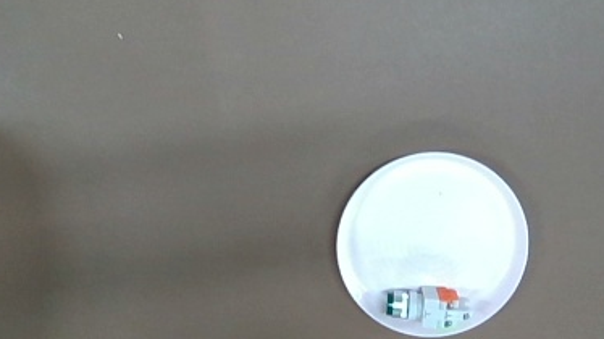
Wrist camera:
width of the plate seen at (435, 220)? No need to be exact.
18 centimetres.
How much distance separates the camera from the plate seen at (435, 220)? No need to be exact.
61 centimetres.
